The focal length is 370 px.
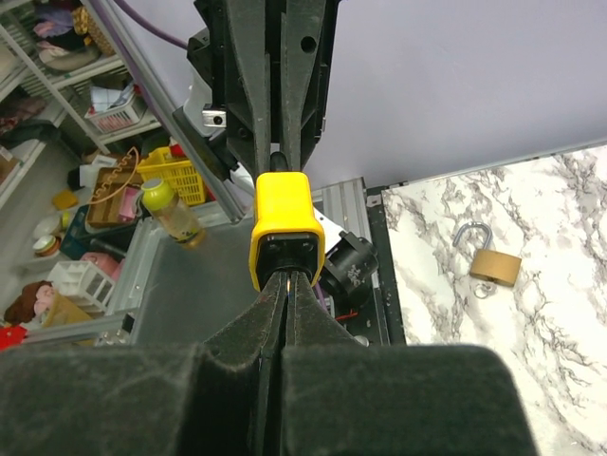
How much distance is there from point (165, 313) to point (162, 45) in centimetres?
49.2

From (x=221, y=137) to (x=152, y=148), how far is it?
6.278ft

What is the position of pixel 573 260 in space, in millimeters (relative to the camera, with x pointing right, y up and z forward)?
(415, -48, 571)

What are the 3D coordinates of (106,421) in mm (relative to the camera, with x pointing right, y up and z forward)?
(-16, -16, 30)

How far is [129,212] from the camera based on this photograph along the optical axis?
1888 mm

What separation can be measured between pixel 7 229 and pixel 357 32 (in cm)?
231.6

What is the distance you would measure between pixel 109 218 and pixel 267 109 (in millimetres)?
2001

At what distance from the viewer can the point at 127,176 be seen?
2012 millimetres

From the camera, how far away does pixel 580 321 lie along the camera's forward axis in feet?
1.69

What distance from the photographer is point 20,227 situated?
214.5 cm

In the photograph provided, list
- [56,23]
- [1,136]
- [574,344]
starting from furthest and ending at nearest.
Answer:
[1,136], [56,23], [574,344]

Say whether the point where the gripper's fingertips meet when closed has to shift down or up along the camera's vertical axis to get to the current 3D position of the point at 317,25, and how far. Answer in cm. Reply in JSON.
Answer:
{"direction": "up", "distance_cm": 12.4}

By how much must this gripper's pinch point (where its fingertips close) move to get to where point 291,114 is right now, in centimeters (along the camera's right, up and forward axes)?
(-0.1, 7.6, 3.1)

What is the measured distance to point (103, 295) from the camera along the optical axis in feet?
6.09

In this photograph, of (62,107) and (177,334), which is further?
(62,107)

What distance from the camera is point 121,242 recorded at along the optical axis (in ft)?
6.34

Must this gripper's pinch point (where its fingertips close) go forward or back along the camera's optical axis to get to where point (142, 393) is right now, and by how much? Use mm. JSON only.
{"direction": "back", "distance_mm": 118}

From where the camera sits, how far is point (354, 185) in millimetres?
819

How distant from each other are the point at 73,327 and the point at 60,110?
6.477 ft

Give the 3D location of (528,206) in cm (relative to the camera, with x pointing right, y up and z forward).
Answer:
(39.6, 4.2, 65.6)

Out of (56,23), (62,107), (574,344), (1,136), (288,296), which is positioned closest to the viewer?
(288,296)

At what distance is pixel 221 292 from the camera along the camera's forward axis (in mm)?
738

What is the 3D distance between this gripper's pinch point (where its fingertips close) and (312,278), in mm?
10

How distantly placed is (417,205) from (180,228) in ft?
1.63

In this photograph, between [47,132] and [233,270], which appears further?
[47,132]

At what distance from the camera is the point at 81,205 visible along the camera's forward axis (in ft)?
7.67

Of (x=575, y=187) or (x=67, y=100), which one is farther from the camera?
(x=67, y=100)
